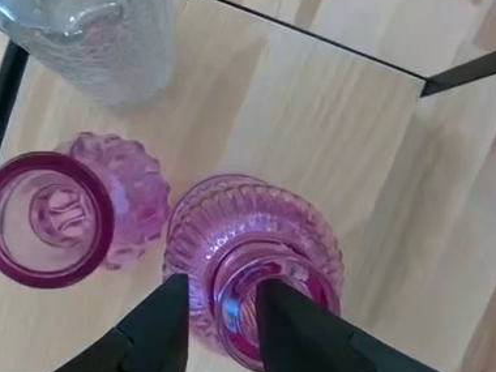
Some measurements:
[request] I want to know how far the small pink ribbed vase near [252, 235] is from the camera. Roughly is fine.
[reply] around 118 mm
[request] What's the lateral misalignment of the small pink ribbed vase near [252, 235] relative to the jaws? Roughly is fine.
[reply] 7 mm to the right
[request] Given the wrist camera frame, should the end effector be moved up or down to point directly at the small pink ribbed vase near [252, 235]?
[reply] up
